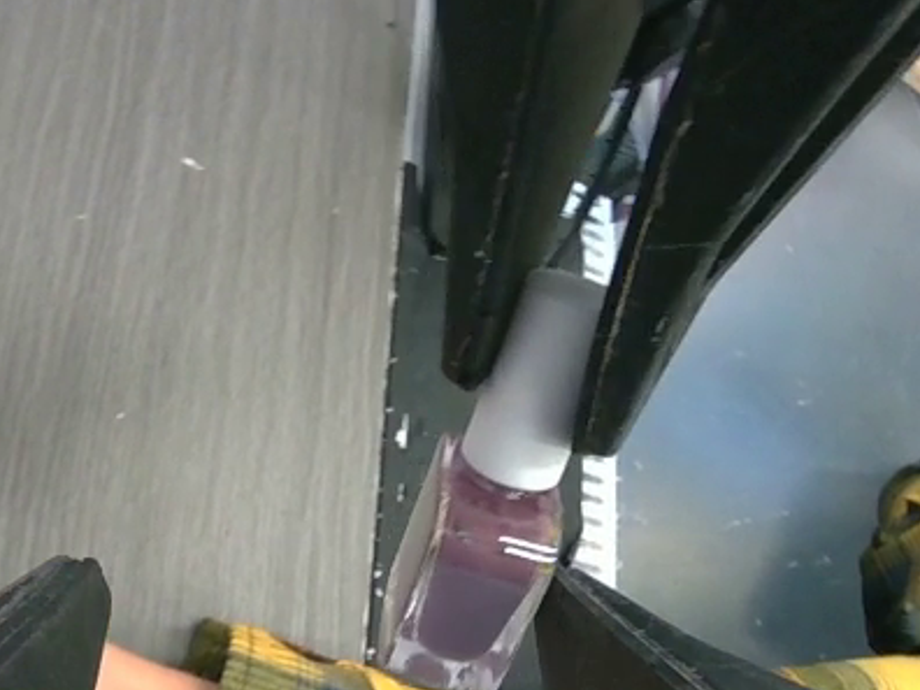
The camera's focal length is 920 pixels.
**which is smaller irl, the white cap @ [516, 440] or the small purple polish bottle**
The white cap

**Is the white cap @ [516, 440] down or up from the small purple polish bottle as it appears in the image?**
Up

